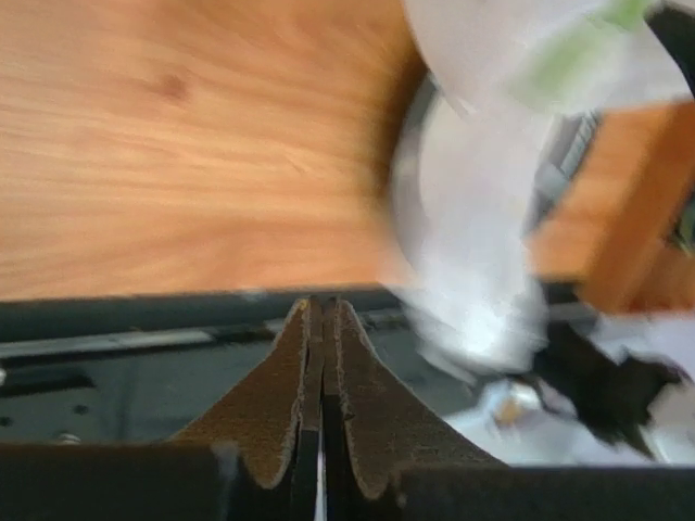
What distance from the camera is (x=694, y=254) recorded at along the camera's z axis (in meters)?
0.831

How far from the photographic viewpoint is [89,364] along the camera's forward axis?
38.3cm

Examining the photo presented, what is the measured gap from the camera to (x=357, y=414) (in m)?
0.089

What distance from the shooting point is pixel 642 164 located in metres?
0.708

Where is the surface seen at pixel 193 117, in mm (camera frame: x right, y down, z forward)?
(-77, -71, 346)

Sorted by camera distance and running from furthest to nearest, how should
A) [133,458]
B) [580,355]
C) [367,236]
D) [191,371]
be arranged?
[580,355], [367,236], [191,371], [133,458]

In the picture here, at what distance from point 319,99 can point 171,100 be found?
3.66 inches

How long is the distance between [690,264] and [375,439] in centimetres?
85.5

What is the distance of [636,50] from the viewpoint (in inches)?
11.50

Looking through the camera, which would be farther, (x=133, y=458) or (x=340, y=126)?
(x=340, y=126)

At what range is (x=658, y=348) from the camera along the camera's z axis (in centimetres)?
99.0

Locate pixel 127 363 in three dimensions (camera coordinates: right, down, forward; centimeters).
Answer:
(-12.5, 5.8, 39.9)

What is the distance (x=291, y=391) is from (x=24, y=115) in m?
0.246

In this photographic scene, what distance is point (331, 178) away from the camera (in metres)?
0.431

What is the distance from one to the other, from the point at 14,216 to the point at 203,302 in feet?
0.441

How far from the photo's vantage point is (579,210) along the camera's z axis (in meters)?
0.672

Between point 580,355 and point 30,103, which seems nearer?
point 30,103

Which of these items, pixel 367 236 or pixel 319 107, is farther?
pixel 367 236

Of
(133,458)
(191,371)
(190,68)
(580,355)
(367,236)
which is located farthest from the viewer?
(580,355)

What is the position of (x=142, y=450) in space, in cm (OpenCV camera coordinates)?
(-1.0, 0.9, 3.5)

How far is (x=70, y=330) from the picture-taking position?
36.6 cm

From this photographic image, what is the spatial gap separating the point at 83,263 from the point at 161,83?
0.321 feet

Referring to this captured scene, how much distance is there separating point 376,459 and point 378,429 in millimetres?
11
